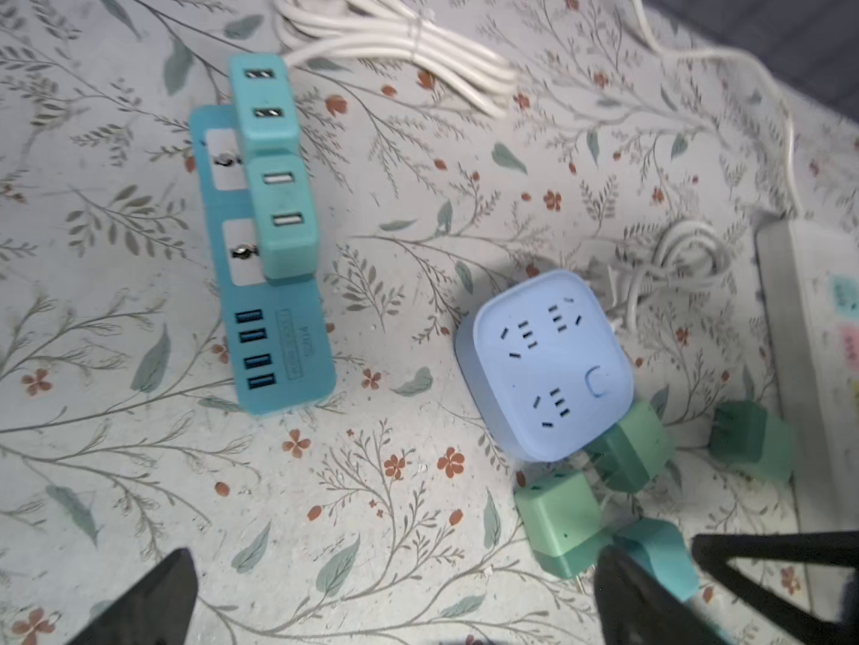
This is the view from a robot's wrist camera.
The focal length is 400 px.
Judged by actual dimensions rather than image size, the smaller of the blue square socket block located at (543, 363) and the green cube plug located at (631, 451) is the green cube plug.
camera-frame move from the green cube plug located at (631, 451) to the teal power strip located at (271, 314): 211 millimetres to the left, 78 millimetres up and 48 millimetres back
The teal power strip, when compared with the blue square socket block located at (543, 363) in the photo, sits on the left.
